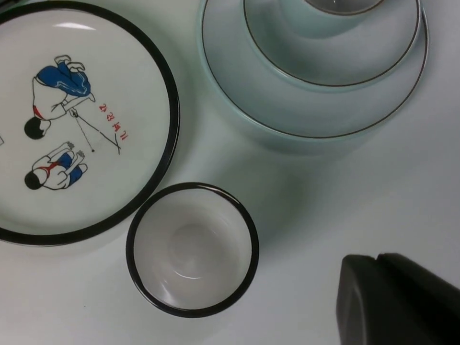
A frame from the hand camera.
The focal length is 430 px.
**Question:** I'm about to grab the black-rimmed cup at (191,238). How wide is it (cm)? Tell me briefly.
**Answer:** About 7.5cm, judging by the image.

